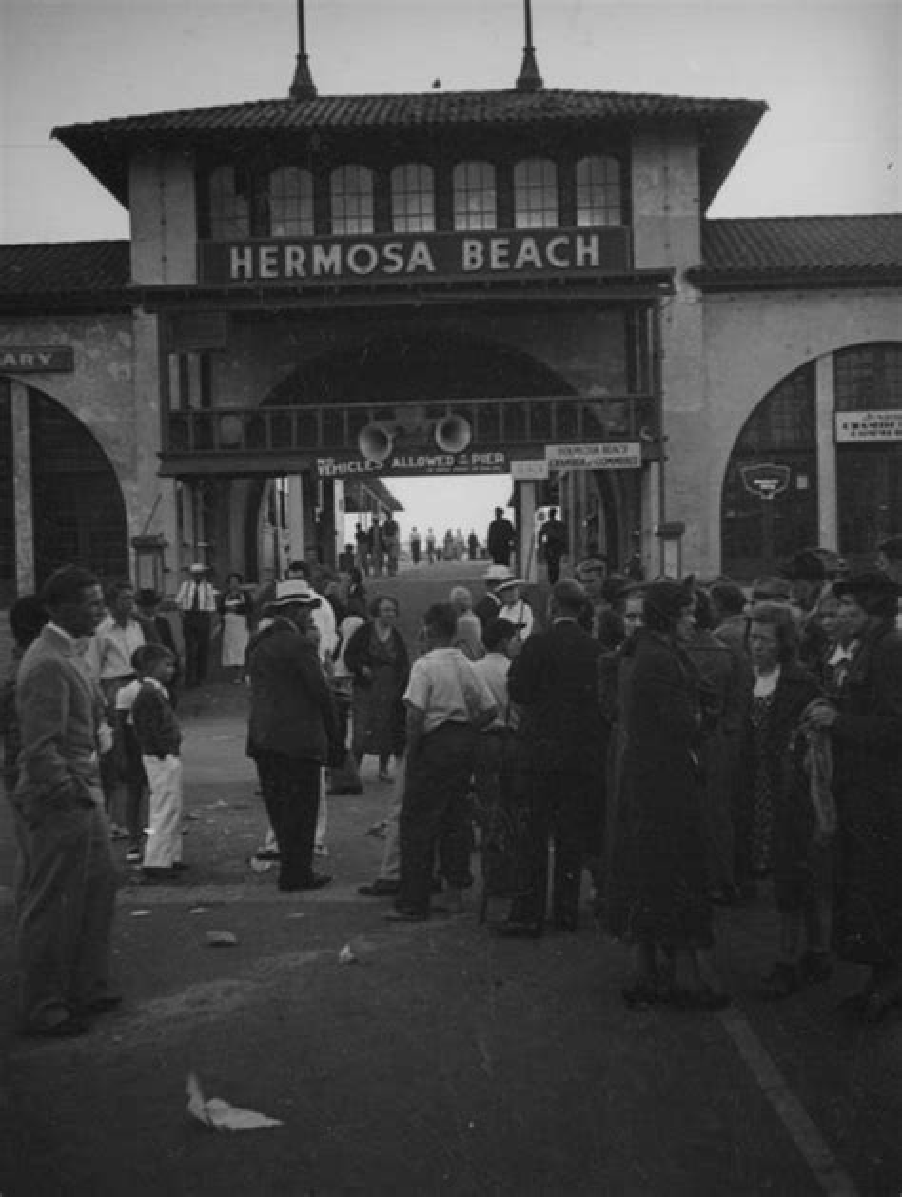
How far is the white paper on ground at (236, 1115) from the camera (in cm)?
484.4
